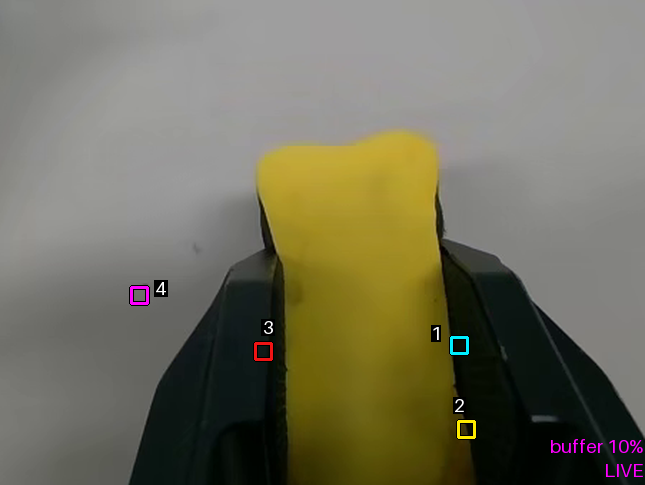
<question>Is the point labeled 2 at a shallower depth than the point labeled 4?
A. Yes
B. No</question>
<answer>A</answer>
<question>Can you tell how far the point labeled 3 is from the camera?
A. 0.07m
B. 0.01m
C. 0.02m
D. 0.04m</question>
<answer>A</answer>
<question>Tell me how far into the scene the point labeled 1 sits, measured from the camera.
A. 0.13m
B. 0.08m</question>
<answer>B</answer>
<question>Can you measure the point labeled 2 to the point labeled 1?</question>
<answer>0.01m.</answer>
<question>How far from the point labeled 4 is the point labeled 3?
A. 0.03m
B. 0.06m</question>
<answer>B</answer>
